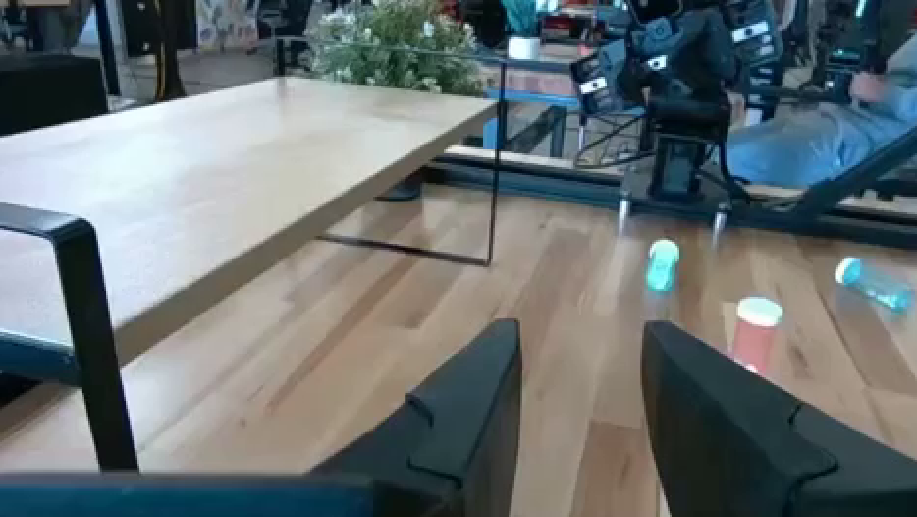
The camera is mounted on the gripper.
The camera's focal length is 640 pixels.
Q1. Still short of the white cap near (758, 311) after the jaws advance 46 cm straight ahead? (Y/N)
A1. N

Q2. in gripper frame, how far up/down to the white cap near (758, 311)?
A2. It's 12.3 cm down.

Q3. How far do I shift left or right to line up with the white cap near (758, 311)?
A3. 13.0 cm right, approximately.

